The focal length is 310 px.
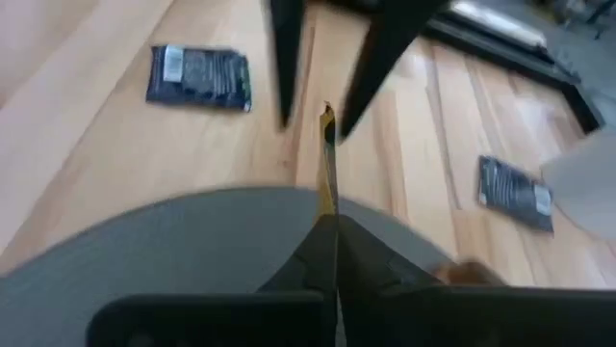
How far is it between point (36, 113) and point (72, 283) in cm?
11.2

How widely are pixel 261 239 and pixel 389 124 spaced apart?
0.17m

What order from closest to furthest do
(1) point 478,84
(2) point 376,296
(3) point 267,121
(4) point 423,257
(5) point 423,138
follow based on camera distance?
(2) point 376,296 < (4) point 423,257 < (3) point 267,121 < (5) point 423,138 < (1) point 478,84

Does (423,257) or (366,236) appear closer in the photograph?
(366,236)

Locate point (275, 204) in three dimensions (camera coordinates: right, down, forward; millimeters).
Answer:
(-20, 19, 207)

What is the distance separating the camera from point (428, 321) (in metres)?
0.04

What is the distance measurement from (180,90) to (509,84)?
421 mm

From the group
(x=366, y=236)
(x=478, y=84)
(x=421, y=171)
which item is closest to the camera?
(x=366, y=236)

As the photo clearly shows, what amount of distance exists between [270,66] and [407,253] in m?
0.20

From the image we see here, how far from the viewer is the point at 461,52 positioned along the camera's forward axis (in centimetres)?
42.4

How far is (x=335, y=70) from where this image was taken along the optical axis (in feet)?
1.02

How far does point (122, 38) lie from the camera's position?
244mm

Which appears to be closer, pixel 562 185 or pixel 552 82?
pixel 562 185

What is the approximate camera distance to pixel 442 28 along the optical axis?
1.342 ft

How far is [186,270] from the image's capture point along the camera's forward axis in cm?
17.0

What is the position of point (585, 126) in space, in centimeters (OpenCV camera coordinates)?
(37.6, -6.5, 41.5)

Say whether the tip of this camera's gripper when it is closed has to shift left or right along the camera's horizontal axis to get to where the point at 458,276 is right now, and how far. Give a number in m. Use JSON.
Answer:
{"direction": "right", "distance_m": 0.066}

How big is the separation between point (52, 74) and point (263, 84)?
14.7cm

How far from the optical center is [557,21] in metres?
3.48

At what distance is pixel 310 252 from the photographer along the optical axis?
0.07 meters

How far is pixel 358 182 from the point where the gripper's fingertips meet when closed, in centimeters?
13.9

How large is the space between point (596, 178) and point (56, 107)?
428mm

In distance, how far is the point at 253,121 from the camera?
242 mm

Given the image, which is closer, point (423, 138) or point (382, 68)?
point (382, 68)

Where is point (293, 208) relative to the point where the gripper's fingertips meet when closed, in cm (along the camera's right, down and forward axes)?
(-1.9, 0.4, 10.1)

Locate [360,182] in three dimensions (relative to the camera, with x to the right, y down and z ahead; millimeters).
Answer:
(43, 6, 245)

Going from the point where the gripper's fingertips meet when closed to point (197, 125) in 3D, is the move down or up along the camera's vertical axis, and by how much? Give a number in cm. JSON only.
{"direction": "up", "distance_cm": 5.4}
